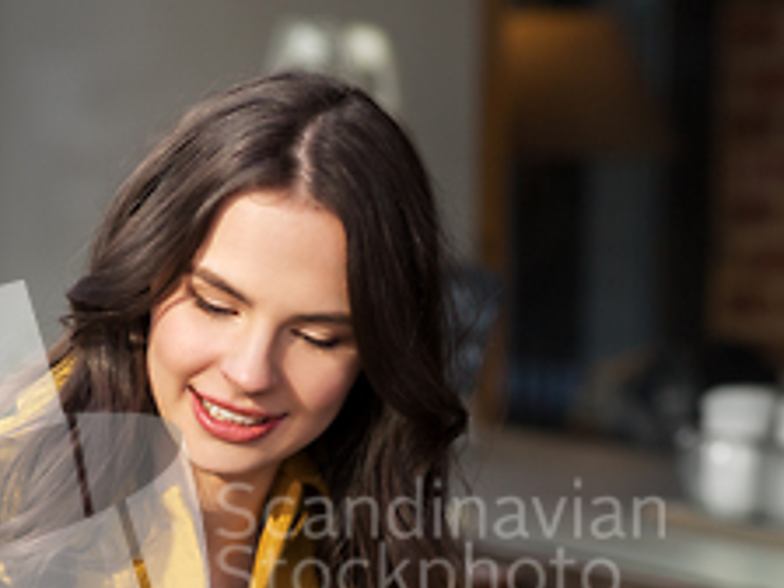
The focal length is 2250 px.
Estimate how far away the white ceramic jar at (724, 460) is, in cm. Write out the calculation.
Edges: (736, 385), (716, 516)
Real span: about 19.5 cm
Span in the image = sqrt((736 - 716)^2 + (516 - 385)^2) = 133 px
Depth = focal length * real span / span in the image = 2250 * 19.5 / 133 = 329.9 cm
